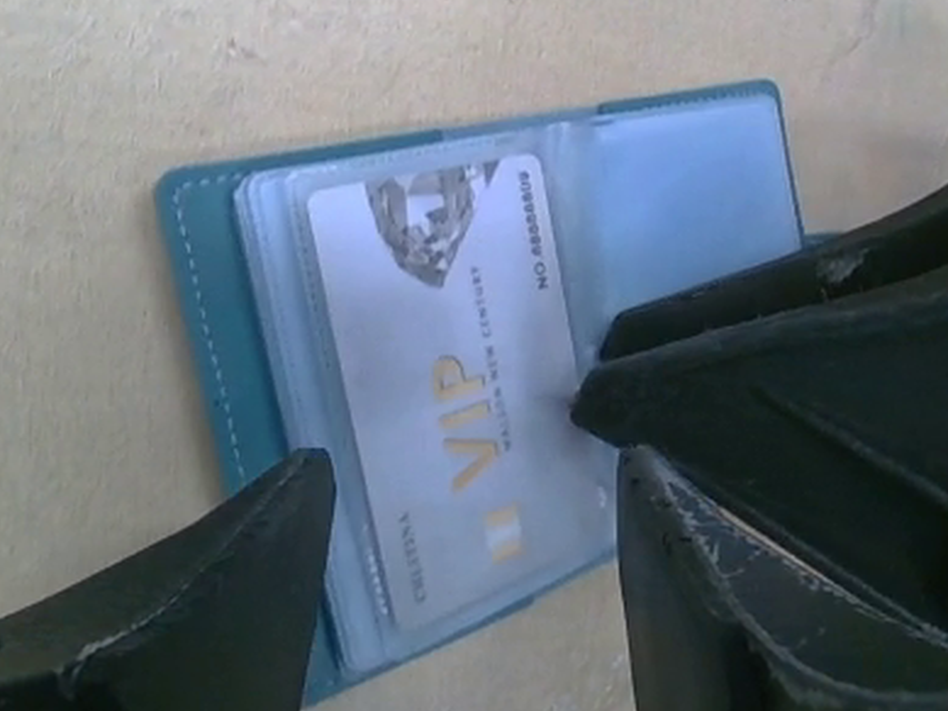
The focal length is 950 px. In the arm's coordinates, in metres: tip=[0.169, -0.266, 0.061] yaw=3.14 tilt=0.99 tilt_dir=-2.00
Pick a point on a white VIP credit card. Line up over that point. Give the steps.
White VIP credit card: pixel (459, 356)
Going straight down, the gripper lands at: (372, 446)
Offset right in the picture ≈ 0.018 m
Offset up in the picture ≈ 0.017 m
Picture right, in the arm's axes = (cos(yaw), sin(yaw)) = (cos(3.14), sin(3.14)) = (-1.000, 0.002)
Picture up, in the arm's axes = (-sin(yaw), cos(yaw)) = (-0.002, -1.000)
Move = offset right · picture right + offset up · picture up = 0.018 · (-1.000, 0.002) + 0.017 · (-0.002, -1.000) = (-0.018, -0.017) m
Target = tip + move = (0.169, -0.266) + (-0.018, -0.017) = (0.151, -0.283) m
Length of the move = √((-0.018)² + (-0.017)²) = 0.025 m
Lined up before moving (within 0.02 m)? 0.025 ≥ 0.02, so no
